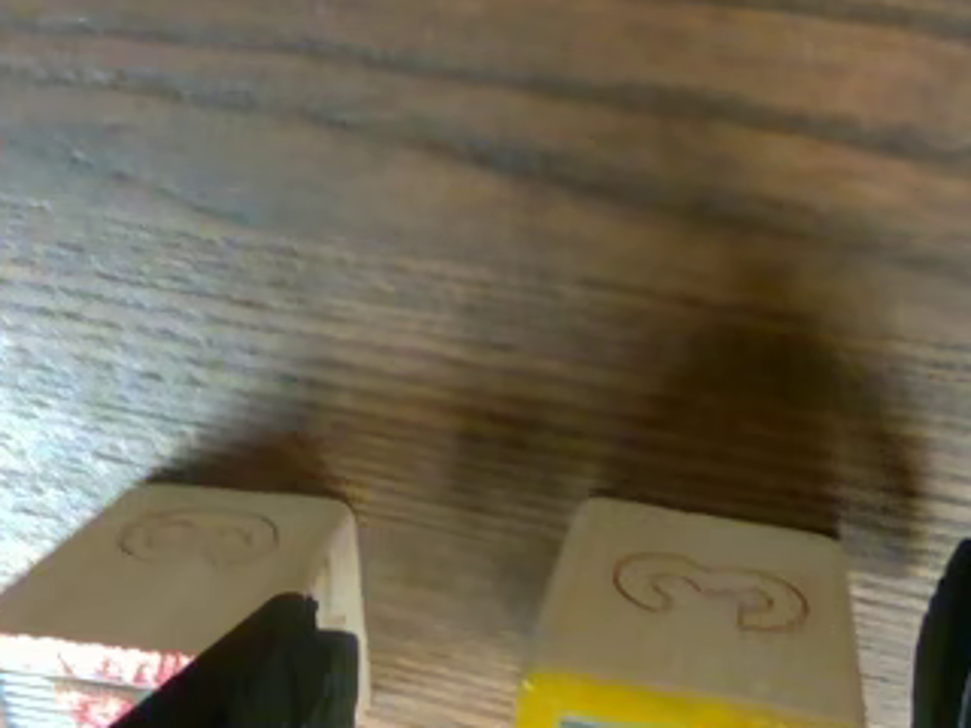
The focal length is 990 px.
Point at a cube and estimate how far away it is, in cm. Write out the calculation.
Location: (693, 705)
Edges: (529, 666), (860, 708)
Apparent size = √((860 − 529)² + (708 − 666)²) = 334 px
Real size ≈ 2.8 cm
Depth = focal length × real size ÷ apparent size = 990 × 2.8 ÷ 334 = 8.3 cm
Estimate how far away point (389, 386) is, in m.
0.112
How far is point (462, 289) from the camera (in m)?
0.107
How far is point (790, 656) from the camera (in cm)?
8.8
